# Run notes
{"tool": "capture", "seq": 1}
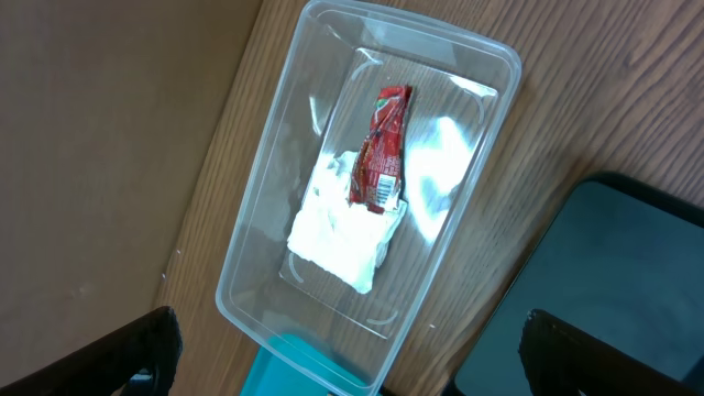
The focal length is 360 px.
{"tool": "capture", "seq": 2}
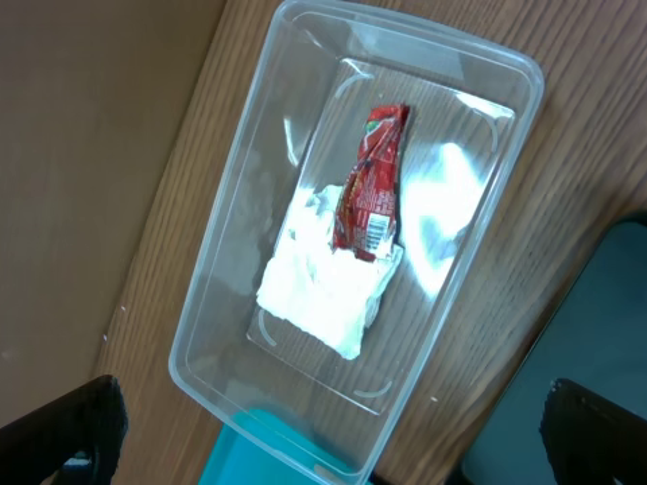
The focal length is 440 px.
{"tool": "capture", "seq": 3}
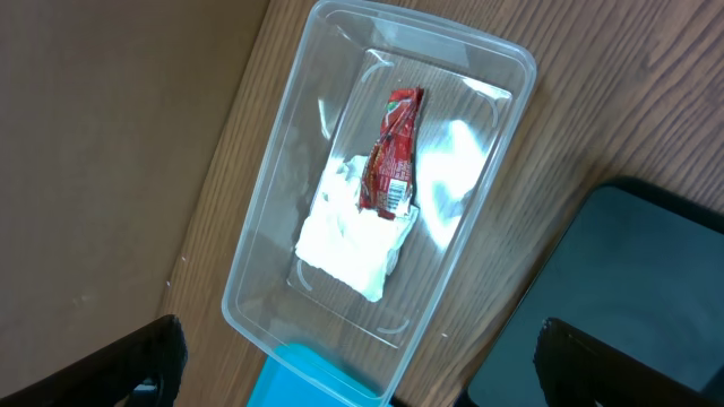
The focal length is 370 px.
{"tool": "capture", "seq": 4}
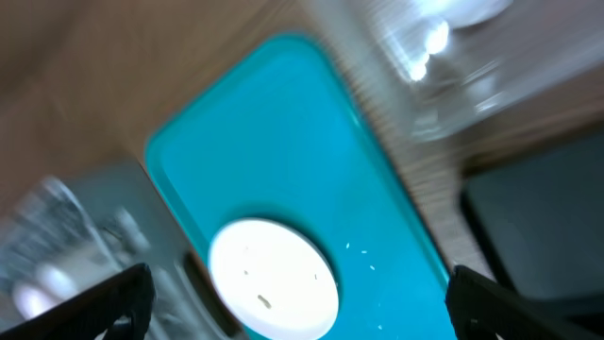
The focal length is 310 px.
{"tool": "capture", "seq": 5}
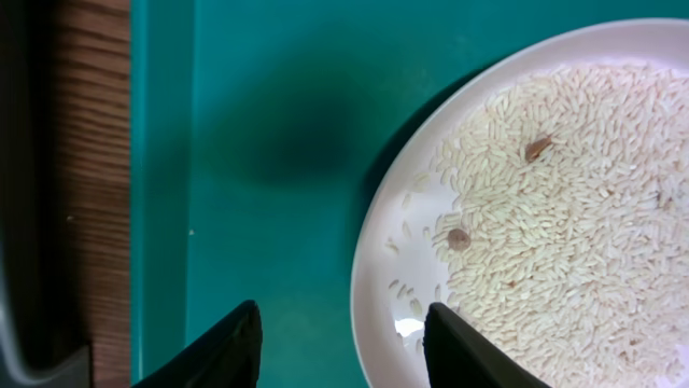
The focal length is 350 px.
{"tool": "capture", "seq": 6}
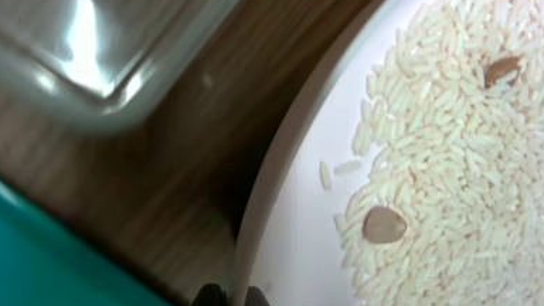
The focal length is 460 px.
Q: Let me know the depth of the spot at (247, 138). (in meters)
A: 0.239
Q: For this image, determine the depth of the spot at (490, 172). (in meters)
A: 0.137
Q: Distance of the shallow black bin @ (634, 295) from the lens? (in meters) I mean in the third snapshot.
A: 0.314
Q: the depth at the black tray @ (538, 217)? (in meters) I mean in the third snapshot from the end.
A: 0.280
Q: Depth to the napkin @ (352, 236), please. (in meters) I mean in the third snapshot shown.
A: 0.386
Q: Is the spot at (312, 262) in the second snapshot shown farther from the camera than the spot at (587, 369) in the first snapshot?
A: Yes.
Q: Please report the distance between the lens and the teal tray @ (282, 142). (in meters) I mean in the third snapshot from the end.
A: 0.361
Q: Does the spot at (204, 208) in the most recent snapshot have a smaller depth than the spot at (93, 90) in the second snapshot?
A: Yes.
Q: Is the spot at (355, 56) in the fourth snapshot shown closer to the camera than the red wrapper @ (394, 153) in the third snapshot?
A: Yes.
